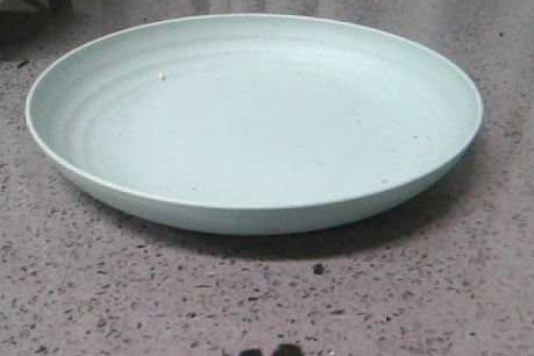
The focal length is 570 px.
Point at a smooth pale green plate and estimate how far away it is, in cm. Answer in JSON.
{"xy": [229, 125], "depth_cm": 28.4}
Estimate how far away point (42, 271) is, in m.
0.20
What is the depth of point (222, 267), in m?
0.20
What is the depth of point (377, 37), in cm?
32.6
